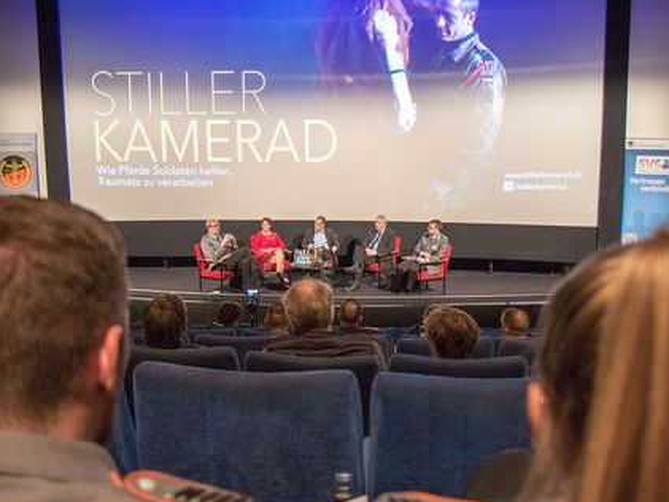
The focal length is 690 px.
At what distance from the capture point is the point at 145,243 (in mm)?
11085

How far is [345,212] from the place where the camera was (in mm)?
10933

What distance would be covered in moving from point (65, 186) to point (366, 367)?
9.12 meters

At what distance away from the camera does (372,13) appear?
10.4m

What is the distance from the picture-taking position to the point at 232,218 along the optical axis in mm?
11011

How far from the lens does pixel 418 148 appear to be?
10.7 meters

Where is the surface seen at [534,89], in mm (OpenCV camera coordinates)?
(2984, -2404, 10225)

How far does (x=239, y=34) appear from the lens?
10.6 meters

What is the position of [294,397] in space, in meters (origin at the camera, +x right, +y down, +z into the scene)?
(-0.13, 0.47, 2.22)

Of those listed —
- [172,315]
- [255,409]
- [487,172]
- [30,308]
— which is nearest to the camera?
[30,308]

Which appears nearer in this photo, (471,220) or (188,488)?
(188,488)

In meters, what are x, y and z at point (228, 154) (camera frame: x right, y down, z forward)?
(-1.67, -1.51, 10.88)

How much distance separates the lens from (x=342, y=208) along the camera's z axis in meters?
10.9

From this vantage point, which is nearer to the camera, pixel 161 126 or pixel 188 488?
pixel 188 488

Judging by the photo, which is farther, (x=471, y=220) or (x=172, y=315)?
(x=471, y=220)

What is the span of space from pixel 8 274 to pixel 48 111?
1073 cm

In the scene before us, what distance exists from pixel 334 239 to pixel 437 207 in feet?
5.86

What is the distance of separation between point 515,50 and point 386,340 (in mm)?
6969

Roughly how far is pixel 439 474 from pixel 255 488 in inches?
23.9

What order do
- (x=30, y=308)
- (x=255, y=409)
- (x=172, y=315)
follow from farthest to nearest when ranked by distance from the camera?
(x=172, y=315) → (x=255, y=409) → (x=30, y=308)

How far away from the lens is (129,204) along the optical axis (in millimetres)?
11039

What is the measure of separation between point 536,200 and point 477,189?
0.90m

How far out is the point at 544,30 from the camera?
10.1m
